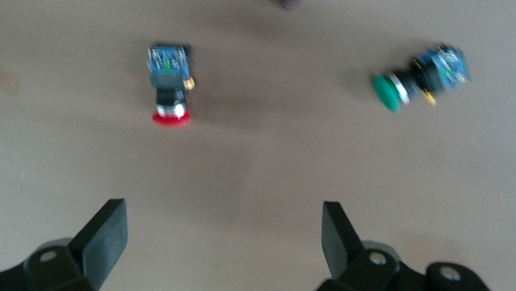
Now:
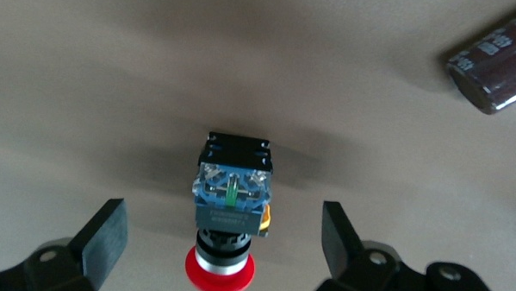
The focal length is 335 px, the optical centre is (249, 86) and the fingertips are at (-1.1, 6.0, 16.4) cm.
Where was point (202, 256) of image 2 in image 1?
[159, 107]
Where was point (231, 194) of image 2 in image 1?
[167, 66]
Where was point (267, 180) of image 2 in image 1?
[185, 57]
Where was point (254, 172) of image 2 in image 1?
[177, 52]
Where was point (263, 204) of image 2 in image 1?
[185, 70]
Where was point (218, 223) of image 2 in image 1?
[162, 82]
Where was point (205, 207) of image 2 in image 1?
[155, 74]
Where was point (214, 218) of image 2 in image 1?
[160, 80]
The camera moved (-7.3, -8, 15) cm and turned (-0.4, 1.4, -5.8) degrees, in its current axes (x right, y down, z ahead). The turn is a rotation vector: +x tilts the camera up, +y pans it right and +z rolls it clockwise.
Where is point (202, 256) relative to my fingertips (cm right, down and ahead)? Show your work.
Same point in image 1: (159, 107)
Lens distortion: small
With the camera's turn undone = (159, 107) rotated by (0.4, -1.4, 5.8) degrees = (149, 95)
Shift in y = 95 - 256 = -161 px
Pixels from centre = 95 - 86 = 9 px
Depth = (focal length * move down - pixels from centre * move ahead) / shift = (335 * (-8) - 9 * 15) / (-161) = (-2680 - 135) / (-161) = -2815 / (-161) = 17.5 cm
Right of the camera = (x - centre x) * depth / focal length = (202 - 249) * 17.5 / 335 = -2.5 cm
Down from the camera = (y - centre y) * depth / focal length = (256 - 86) * 17.5 / 335 = 8.9 cm
From the fingertips = (right, down, depth) - fingertips = (-2.5, 8.9, 17.5) - (-1.1, 6.0, 16.4) = (-1.4, 2.9, 1.1) cm
Would closing now pinch that exact spot? no
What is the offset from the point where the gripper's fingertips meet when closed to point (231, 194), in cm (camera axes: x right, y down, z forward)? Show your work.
Same point in image 1: (167, 66)
Lens distortion: small
With the camera's turn undone = (167, 66) rotated by (0.4, -1.4, 5.8) degrees = (161, 55)
Shift in y = 55 - 194 = -139 px
Pixels from centre = 55 - 86 = -31 px
Depth = (focal length * move down - pixels from centre * move ahead) / shift = (335 * (-8) - (-31) * 15) / (-139) = (-2680 - (-465)) / (-139) = -2215 / (-139) = 15.9 cm
Right of the camera = (x - centre x) * depth / focal length = (231 - 249) * 15.9 / 335 = -0.9 cm
Down from the camera = (y - centre y) * depth / focal length = (194 - 86) * 15.9 / 335 = 5.1 cm
From the fingertips = (right, down, depth) - fingertips = (-0.9, 5.1, 15.9) - (-1.1, 6.0, 16.4) = (0.2, -0.9, -0.5) cm
Would closing now pinch that exact spot? yes
